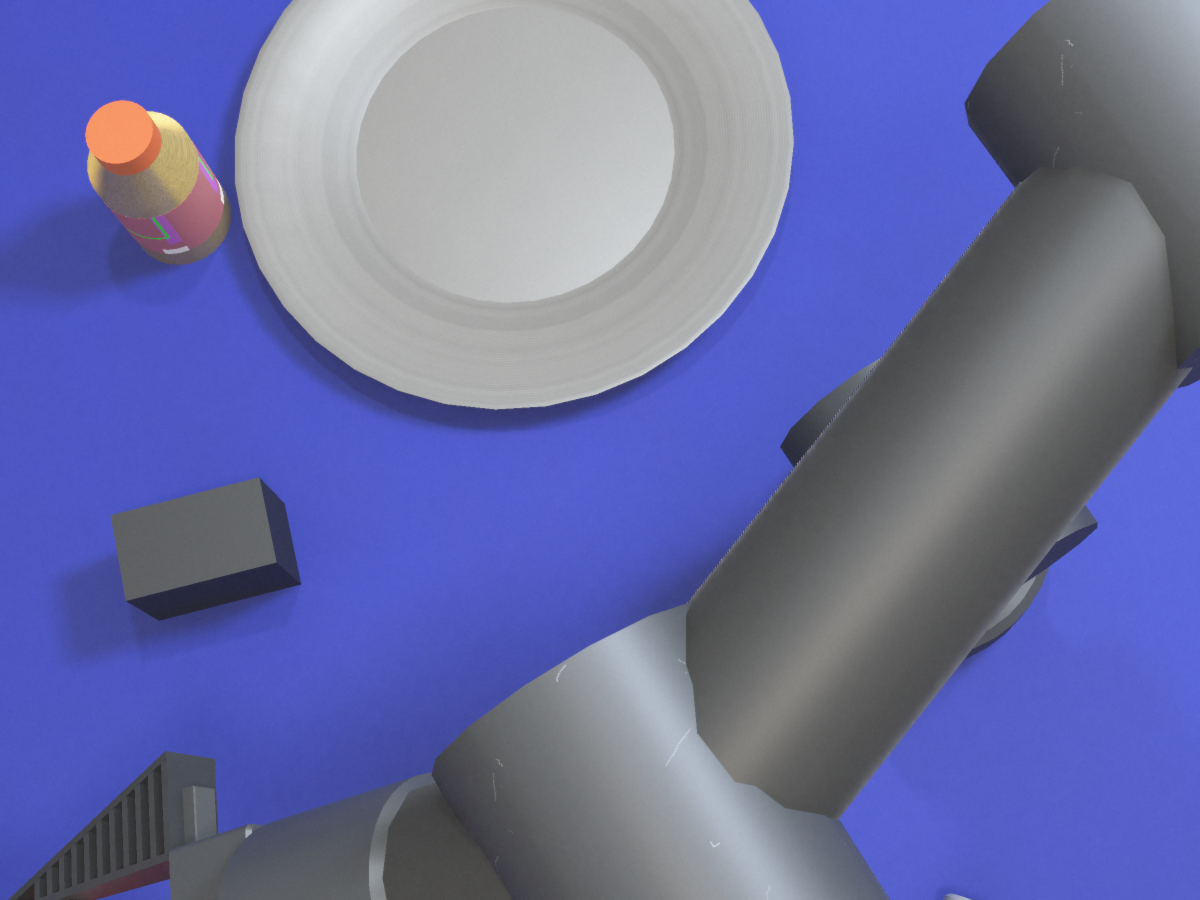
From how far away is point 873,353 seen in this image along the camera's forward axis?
891mm

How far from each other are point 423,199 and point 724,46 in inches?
6.42

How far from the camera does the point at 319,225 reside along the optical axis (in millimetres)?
915

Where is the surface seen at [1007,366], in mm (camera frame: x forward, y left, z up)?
(489, -104, 21)

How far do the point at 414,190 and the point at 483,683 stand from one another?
0.242 m

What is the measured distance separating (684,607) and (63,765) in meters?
0.455

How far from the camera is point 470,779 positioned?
497 mm

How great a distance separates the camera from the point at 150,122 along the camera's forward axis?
83.7 cm

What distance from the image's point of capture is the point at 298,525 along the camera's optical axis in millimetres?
888

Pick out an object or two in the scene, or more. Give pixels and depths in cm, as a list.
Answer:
- block [205,549]: 83.6 cm

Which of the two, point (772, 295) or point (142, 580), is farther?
point (772, 295)

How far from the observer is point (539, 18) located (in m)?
0.943

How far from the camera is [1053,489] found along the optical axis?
49.4 centimetres

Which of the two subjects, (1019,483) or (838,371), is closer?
(1019,483)

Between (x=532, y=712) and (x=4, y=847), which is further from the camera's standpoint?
(x=4, y=847)

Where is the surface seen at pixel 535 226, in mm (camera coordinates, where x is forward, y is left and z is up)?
(914, 31, 107)

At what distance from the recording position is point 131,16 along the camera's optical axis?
0.963m

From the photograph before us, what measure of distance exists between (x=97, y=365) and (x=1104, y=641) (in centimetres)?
48.6
